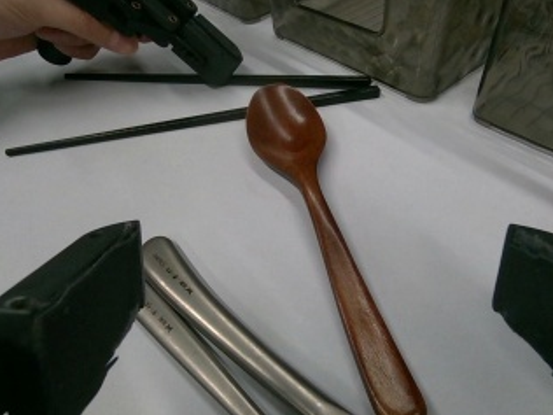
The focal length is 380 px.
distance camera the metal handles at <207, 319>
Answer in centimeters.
14.6cm
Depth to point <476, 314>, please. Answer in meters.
0.137m
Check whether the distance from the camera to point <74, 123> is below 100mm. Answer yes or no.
no
